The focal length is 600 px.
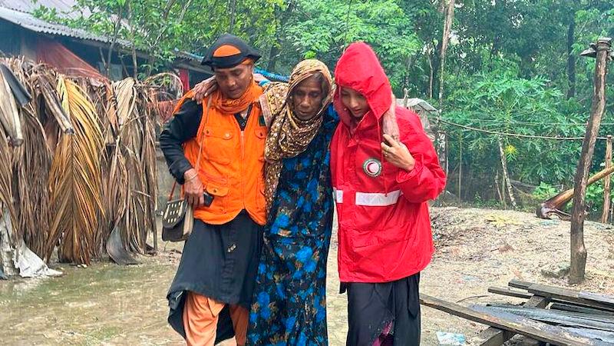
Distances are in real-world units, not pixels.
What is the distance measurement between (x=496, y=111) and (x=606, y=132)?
2.48 meters

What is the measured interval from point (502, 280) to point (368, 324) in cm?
465

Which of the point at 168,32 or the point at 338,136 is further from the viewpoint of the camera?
the point at 168,32

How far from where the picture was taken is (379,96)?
2.43m

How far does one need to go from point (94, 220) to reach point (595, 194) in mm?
9128

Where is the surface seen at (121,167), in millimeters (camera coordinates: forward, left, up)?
(6348, 1959, 61)

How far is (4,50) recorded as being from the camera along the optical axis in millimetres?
11383

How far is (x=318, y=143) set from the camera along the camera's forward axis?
2.79 m

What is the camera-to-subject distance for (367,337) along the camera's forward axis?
258 cm

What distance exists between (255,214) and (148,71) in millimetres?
9906

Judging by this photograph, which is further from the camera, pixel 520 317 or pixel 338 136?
pixel 520 317

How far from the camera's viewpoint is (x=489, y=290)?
482 cm

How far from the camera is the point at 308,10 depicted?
15227 millimetres

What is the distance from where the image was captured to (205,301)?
279 cm

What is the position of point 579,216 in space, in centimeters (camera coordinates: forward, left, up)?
(641, -291, -46)

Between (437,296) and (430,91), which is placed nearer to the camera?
(437,296)

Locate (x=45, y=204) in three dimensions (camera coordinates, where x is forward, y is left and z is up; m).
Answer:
(5.82, 2.53, -0.31)

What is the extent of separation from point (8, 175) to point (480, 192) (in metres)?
11.5

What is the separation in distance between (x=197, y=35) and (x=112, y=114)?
7485mm

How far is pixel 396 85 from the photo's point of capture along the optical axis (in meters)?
15.6

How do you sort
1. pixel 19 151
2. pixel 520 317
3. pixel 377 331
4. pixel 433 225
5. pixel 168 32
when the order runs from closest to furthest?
1. pixel 377 331
2. pixel 520 317
3. pixel 19 151
4. pixel 433 225
5. pixel 168 32

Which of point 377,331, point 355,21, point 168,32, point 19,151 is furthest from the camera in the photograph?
point 355,21

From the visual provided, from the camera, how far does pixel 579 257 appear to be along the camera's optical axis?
6352 millimetres
